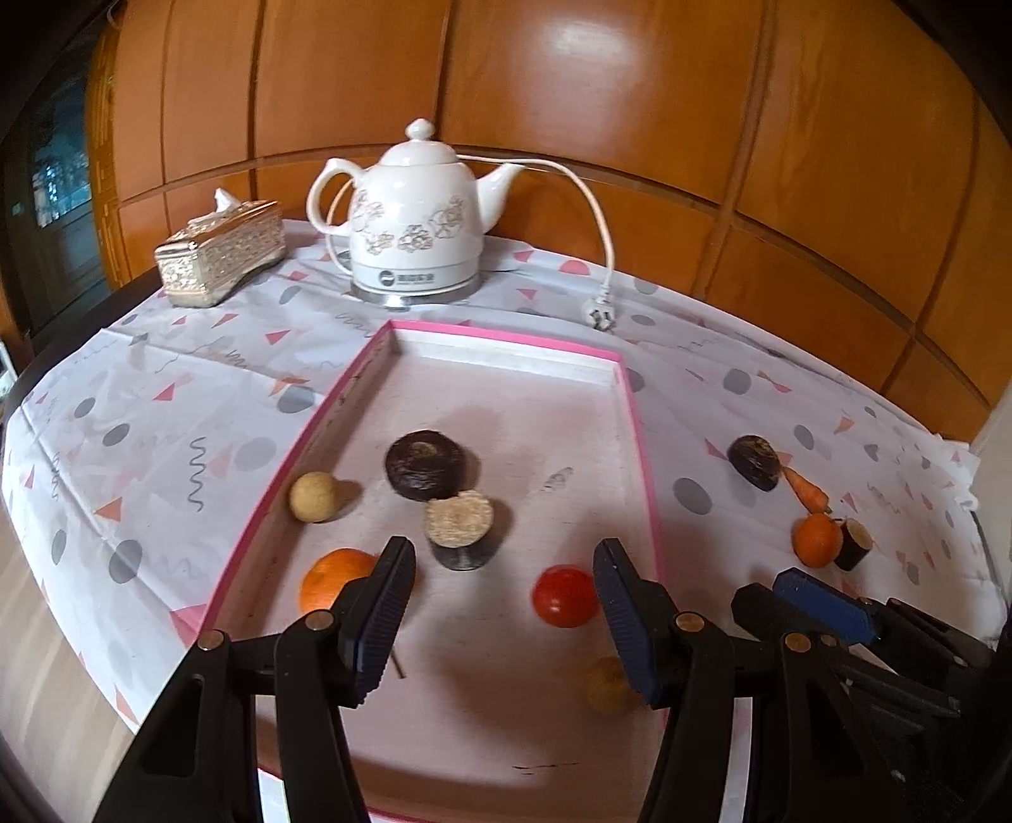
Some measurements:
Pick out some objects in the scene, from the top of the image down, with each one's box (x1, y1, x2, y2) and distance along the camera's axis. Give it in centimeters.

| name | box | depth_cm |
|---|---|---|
| white electric kettle | [306, 119, 524, 306] | 32.1 |
| tissue box | [154, 201, 285, 308] | 32.8 |
| white power plug | [582, 294, 615, 332] | 37.7 |
| white pink tray | [202, 321, 662, 823] | 13.0 |
| dark brown mushroom | [385, 430, 465, 502] | 19.5 |
| small orange carrot | [782, 467, 829, 513] | 24.3 |
| small round potato | [288, 471, 341, 523] | 17.6 |
| orange fruit | [792, 513, 843, 568] | 19.3 |
| orange fruit | [299, 548, 377, 615] | 13.2 |
| red cherry tomato | [532, 565, 599, 628] | 15.3 |

